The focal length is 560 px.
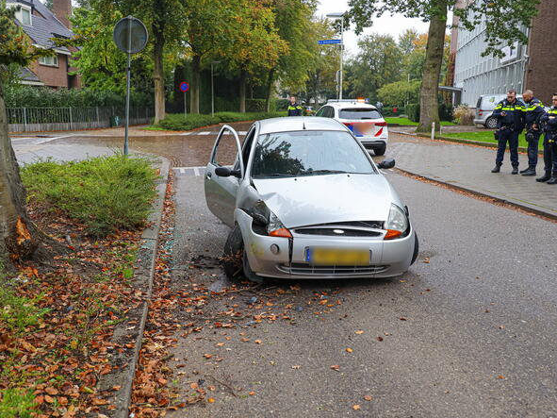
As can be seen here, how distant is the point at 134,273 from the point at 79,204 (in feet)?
6.99

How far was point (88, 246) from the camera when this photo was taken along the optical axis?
5.86 meters

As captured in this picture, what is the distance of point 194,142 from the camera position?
78.6ft

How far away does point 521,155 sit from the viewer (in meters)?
17.8

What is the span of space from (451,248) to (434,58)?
75.4 ft

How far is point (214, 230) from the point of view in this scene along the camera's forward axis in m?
7.61

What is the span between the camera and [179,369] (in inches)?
141

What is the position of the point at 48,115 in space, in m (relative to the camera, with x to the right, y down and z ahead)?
(-12.97, -5.26, 31.35)

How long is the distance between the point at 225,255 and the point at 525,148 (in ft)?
52.3

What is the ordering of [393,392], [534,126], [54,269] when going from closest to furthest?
[393,392], [54,269], [534,126]

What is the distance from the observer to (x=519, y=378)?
3427 mm

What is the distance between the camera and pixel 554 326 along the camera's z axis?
424 centimetres

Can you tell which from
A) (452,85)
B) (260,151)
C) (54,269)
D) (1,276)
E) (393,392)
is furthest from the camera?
(452,85)

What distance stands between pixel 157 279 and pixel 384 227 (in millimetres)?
2228

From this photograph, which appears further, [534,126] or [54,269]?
[534,126]

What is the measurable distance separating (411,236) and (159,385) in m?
2.75

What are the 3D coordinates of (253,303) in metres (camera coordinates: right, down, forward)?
(-0.22, 0.81, 4.80)

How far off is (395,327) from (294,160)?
7.95 ft

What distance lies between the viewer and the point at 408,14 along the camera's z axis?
85.9 feet

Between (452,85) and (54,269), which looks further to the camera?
(452,85)

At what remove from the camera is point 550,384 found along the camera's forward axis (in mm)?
3347

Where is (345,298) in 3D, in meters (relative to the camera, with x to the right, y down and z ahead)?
(0.59, 0.79, 4.89)

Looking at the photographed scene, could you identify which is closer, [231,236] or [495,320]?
[495,320]
